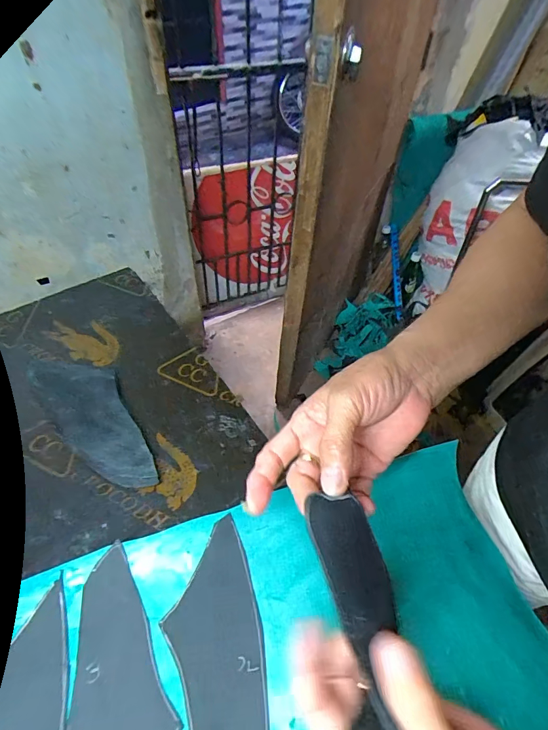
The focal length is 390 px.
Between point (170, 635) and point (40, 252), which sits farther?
point (40, 252)

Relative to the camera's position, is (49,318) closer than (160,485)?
No

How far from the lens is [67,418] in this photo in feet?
1.343

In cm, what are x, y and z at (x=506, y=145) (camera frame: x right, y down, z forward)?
(60.5, -57.2, 102.2)

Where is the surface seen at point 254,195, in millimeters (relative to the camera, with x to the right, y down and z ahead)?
(-73, -615, 1424)

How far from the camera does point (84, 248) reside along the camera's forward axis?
100.8cm

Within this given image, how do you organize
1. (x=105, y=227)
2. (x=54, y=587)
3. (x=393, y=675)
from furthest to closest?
(x=105, y=227) > (x=54, y=587) > (x=393, y=675)

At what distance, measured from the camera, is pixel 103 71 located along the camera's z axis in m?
0.847

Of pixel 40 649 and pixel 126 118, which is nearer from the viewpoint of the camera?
pixel 40 649

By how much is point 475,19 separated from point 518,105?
27.0cm

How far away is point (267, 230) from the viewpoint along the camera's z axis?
5.074 ft

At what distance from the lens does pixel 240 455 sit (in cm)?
40.1

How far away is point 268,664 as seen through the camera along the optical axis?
293 millimetres

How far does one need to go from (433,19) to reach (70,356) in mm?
1165

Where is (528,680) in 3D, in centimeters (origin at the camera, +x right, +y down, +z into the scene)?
(20.0, 24.9, 30.9)

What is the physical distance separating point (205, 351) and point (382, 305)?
26.41 inches

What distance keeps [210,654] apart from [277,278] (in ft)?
5.136

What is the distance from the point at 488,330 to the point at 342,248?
0.857 metres

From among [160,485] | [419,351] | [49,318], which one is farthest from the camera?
[49,318]

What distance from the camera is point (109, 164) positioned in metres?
0.922

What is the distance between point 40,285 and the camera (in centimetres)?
100.2

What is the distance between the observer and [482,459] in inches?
19.66

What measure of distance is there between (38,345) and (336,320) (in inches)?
43.85
